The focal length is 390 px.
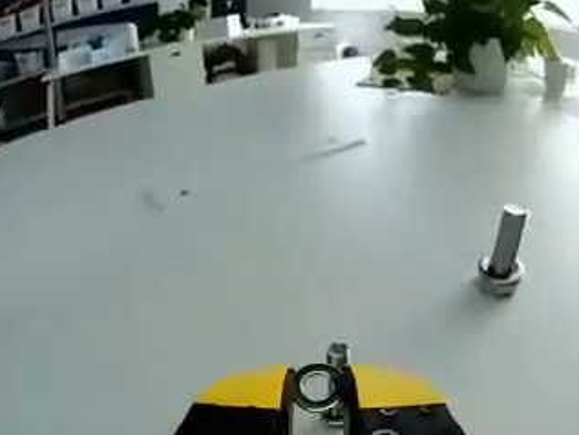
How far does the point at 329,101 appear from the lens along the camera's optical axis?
75.7 centimetres

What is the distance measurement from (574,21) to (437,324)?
242.1 cm

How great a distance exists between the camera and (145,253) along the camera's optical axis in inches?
13.55

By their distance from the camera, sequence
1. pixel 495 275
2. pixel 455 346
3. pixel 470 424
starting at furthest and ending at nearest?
1. pixel 495 275
2. pixel 455 346
3. pixel 470 424

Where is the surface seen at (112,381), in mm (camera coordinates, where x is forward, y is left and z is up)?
(219, 117, -109)

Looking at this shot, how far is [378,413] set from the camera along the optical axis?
0.083m

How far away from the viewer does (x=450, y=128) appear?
581mm

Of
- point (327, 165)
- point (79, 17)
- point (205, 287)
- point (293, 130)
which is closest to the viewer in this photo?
point (205, 287)

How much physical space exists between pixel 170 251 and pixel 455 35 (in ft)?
2.341

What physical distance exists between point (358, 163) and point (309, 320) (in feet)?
0.897

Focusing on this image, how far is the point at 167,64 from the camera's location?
258.7cm

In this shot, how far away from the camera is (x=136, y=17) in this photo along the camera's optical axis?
3.921m

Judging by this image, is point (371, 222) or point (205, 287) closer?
point (205, 287)

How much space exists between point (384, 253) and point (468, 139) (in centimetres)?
32.3

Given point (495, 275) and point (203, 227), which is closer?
point (495, 275)

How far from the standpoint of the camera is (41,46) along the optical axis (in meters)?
3.530

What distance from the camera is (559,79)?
2.378 feet

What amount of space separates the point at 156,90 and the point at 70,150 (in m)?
2.232

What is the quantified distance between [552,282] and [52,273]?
0.447 metres

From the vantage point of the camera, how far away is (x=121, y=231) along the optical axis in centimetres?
38.0

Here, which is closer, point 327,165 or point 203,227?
point 203,227

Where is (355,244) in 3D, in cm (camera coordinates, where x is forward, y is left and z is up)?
(33.4, -5.7, -2.3)

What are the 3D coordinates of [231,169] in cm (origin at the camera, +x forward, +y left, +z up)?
(49.4, 7.6, 6.2)
